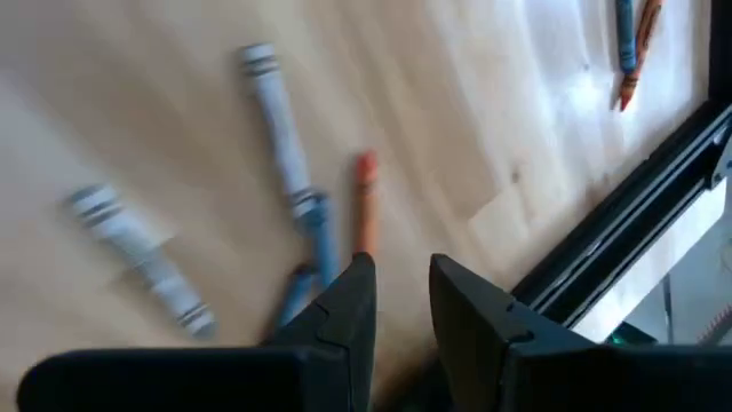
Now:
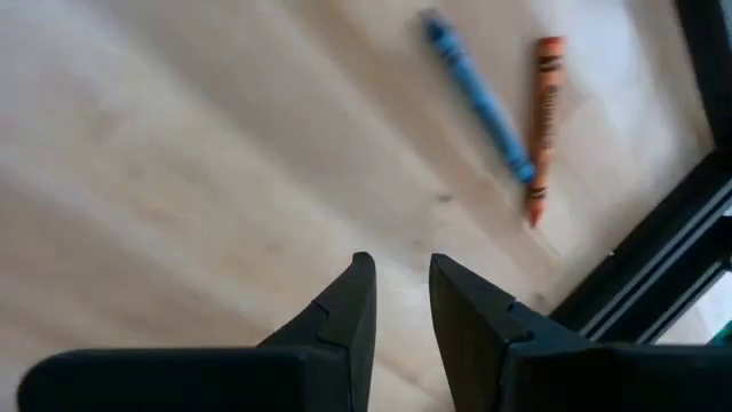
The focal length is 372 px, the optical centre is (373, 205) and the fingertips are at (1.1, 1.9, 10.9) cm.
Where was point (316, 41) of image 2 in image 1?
out of view
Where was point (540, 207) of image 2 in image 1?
[630, 95]
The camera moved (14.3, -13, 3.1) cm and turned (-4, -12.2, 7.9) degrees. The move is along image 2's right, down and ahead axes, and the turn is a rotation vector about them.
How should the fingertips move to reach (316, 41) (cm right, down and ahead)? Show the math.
Match in image 1: out of view, so can't triangulate
Estimated depth ≈ 13.2 cm
Right of the camera = (x - centre x) × depth / focal length = (316 - 373) × 13.2 / 372 = -2.0 cm
Down from the camera = (y - centre y) × depth / focal length = (41 - 205) × 13.2 / 372 = -5.8 cm
Offset = (right, down, depth) - fingertips = (-2.0, -5.8, 13.2) - (1.1, 1.9, 10.9) = (-3.1, -7.7, 2.3) cm
Between the fingers? no
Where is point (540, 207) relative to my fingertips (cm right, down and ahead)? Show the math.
Match in image 1: (630, 95)
Lens distortion: small
Without the rotation = (630, 95) rotated by (4, 12.2, -7.9) degrees = (755, -8)
Parallax in x = 755 - 540 = 215 px
Pixels from centre = 755 - 373 = 382 px
Depth = (focal length × move right - pixels from centre × move ahead) / parallax = (372 × 14.3 - 382 × 3.1) / 215 = (5319.6 - 1184.2) / 215 = 4135.4 / 215 = 19.2 cm
Right of the camera = (x - centre x) × depth / focal length = (540 - 373) × 19.2 / 372 = 8.6 cm
Down from the camera = (y - centre y) × depth / focal length = (207 - 205) × 19.2 / 372 = 0.1 cm
Offset = (right, down, depth) - fingertips = (8.6, 0.1, 19.2) - (1.1, 1.9, 10.9) = (7.5, -1.8, 8.3) cm
Between the fingers? no
